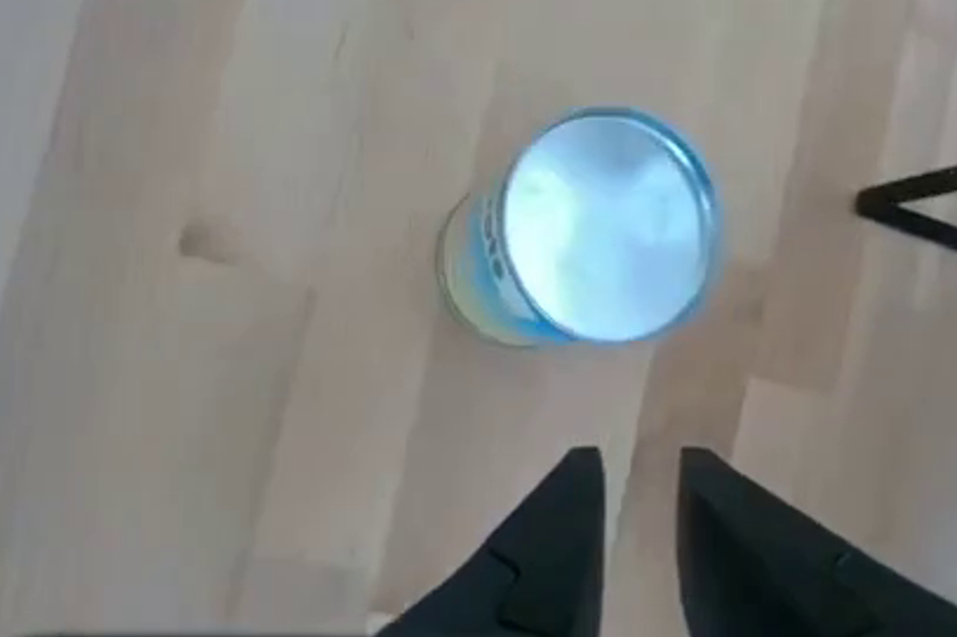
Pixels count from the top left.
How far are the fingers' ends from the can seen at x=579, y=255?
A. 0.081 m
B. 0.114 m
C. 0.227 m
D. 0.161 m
B
